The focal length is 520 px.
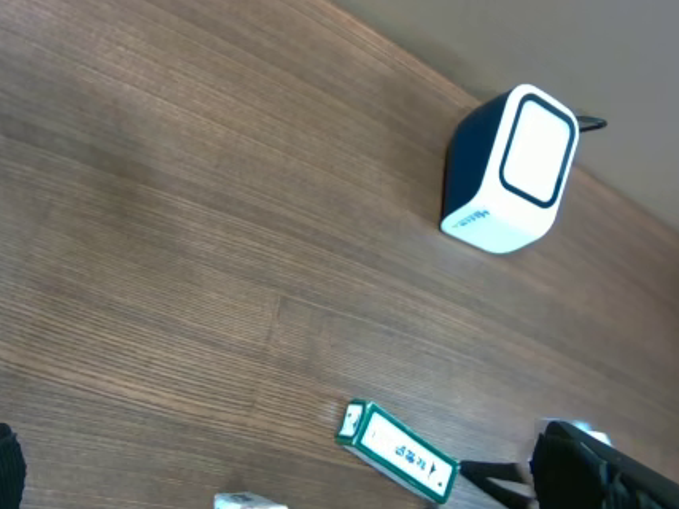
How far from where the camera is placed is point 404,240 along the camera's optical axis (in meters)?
0.453

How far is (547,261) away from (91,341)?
0.450 meters

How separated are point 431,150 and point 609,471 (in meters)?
0.442

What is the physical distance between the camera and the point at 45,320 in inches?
10.99

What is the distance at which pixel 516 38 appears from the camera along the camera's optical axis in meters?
0.496

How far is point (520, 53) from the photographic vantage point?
0.510m

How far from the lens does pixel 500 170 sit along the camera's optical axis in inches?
17.20

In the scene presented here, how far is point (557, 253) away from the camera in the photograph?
569 mm

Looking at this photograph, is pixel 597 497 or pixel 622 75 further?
pixel 622 75

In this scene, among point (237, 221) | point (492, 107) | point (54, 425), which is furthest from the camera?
point (492, 107)

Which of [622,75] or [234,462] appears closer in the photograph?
[234,462]

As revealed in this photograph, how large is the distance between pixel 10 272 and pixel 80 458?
0.113 meters

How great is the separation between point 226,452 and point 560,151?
0.367 m

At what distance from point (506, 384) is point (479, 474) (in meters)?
0.110

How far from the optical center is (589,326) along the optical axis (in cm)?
56.9

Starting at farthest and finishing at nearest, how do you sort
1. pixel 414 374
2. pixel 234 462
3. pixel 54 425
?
pixel 414 374 → pixel 234 462 → pixel 54 425

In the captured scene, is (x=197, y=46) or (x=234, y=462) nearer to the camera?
(x=234, y=462)

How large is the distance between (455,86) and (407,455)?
0.364 meters

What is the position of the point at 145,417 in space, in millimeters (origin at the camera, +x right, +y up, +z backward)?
(-117, -99, -297)

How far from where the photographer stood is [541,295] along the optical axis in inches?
21.13

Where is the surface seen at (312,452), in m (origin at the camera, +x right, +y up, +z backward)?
(-0.019, -0.138, -0.354)

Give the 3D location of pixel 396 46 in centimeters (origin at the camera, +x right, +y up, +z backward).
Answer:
(5.3, 19.9, -51.0)

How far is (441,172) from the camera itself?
0.501 meters
